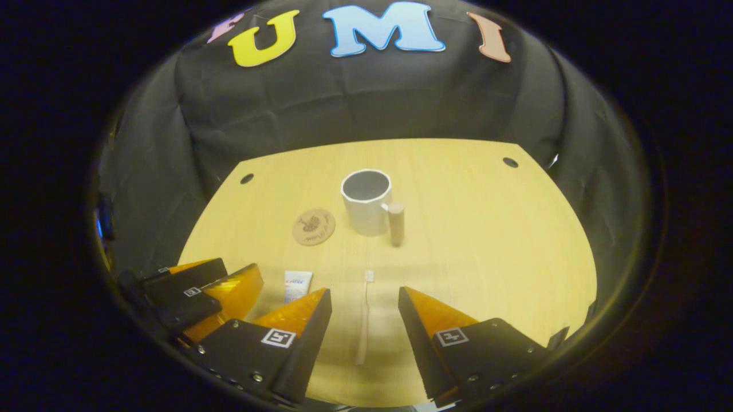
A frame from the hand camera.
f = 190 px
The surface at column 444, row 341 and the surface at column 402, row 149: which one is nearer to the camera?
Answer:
The surface at column 444, row 341
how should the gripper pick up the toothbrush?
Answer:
Close the fingers gently across the middle of its thin handle and keep clear of the bristles.
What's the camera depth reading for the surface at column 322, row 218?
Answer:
Roughly 37.8 cm
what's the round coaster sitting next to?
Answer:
It's on the table next to the white mug.
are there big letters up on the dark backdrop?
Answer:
Yes, colourful ones.
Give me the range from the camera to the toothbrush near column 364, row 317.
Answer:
Roughly 23.6 cm
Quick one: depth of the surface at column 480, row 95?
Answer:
Roughly 41.7 cm
